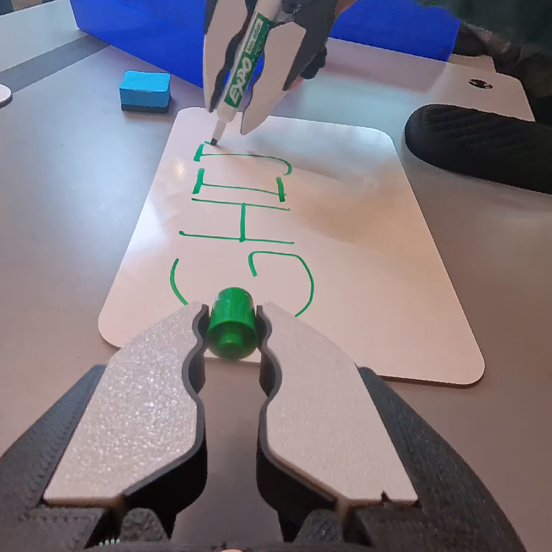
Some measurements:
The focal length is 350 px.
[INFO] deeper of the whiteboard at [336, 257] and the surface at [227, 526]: The whiteboard at [336, 257].
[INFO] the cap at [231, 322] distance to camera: 11 cm.
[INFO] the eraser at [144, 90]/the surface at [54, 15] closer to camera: The eraser at [144, 90].
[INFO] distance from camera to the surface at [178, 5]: 42 cm.
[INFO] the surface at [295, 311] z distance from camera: 23 cm.
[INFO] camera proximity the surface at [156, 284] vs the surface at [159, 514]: The surface at [159, 514].
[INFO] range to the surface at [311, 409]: 8 cm.
